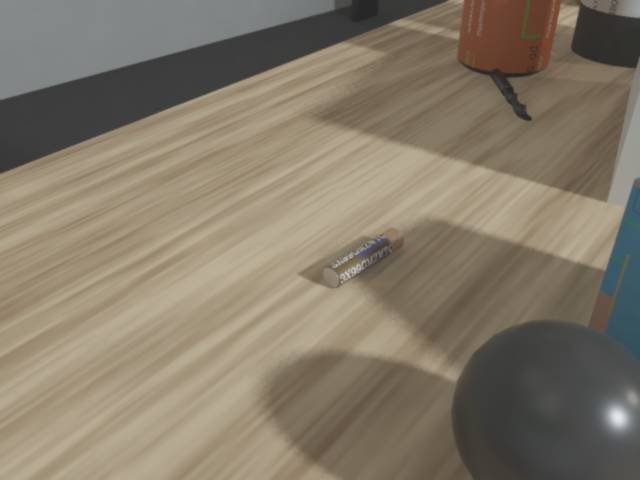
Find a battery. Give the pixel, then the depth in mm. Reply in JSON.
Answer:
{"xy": [363, 257], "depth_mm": 278}

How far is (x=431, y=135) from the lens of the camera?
1.333 feet

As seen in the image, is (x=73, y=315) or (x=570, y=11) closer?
(x=73, y=315)

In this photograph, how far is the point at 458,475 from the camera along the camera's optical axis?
0.196 metres

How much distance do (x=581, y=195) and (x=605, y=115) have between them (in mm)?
124

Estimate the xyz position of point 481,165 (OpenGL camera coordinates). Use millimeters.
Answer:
(95, 44, -371)

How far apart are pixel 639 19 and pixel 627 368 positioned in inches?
16.96

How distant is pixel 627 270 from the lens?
0.710ft

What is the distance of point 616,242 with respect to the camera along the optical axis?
21.7 centimetres

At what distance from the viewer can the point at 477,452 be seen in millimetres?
165

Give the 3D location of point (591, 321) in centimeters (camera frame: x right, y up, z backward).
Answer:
(10.2, -3.1, -23.7)

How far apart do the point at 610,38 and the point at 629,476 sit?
45.4 centimetres

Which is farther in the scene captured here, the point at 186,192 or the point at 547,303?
the point at 186,192

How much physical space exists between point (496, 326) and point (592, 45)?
0.372 metres

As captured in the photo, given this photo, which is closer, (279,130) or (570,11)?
(279,130)

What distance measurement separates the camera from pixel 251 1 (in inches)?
121.58

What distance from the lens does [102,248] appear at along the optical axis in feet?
0.981

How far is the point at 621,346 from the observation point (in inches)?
6.72
